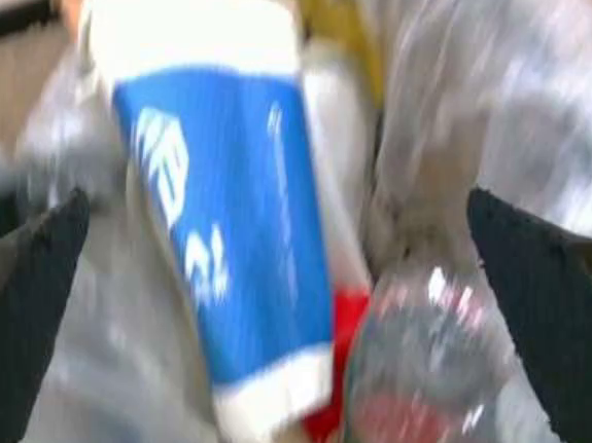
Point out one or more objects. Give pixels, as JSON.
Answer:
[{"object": "bottle", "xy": [414, 432]}]

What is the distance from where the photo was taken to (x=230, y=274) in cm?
13.0

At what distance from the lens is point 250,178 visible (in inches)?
5.42

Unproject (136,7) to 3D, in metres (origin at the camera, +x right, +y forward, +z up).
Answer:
(-0.043, 0.129, 0.043)

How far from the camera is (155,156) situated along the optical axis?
125 mm

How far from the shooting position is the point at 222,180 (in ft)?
0.434

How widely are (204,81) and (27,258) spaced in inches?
2.48

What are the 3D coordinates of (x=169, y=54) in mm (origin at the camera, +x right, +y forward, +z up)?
(-34, 130, 33)

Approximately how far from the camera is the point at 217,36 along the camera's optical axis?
140 mm

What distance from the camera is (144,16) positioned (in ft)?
0.424

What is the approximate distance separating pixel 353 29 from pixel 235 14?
63mm

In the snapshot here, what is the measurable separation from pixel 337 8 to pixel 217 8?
0.209 ft

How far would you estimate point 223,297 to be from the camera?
0.130 meters

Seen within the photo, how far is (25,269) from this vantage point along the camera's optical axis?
86 mm
